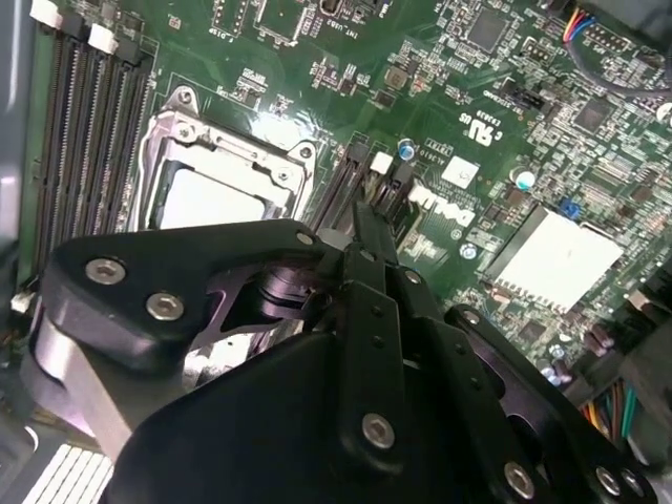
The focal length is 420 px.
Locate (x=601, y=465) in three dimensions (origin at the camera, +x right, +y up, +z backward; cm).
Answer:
(5.4, -4.3, -8.3)

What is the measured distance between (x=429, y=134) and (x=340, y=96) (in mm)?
42

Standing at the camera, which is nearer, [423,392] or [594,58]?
[423,392]

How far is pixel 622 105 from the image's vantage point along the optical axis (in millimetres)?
172

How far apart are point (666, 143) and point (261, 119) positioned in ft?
0.578

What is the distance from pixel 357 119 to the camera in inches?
7.04

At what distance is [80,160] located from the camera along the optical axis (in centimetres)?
19.1

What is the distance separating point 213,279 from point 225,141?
110mm

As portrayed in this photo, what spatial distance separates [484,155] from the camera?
185 millimetres

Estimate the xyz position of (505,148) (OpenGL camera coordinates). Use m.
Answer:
(0.076, 0.045, -0.183)

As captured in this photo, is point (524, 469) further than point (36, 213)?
No

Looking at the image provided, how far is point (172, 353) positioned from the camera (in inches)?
2.68

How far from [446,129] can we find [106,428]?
6.44 inches

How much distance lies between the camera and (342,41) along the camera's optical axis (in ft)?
0.539

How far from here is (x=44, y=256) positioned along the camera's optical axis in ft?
0.719

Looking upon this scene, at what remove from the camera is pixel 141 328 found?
0.215 ft

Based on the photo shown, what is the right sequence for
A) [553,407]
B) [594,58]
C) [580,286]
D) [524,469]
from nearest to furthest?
1. [524,469]
2. [553,407]
3. [594,58]
4. [580,286]

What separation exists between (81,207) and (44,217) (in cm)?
2.2

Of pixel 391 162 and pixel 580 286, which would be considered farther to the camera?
pixel 580 286

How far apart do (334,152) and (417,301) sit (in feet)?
0.308

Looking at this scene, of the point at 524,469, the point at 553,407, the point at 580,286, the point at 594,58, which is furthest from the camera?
the point at 580,286

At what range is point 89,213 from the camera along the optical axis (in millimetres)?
206

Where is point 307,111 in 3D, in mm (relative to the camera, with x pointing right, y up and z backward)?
(-12, 59, -178)
